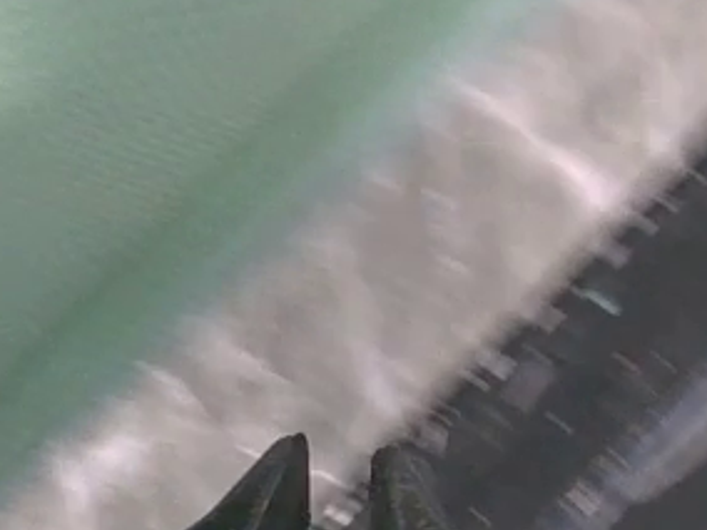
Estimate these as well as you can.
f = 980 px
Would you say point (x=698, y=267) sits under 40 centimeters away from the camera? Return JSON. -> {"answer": true}
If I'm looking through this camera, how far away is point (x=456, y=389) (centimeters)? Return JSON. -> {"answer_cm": 22.8}
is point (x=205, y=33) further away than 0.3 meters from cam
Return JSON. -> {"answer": false}
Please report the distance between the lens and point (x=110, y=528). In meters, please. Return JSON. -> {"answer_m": 0.202}
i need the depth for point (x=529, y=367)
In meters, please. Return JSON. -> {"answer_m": 0.235}
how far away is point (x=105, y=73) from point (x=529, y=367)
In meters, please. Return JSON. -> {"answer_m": 0.121}
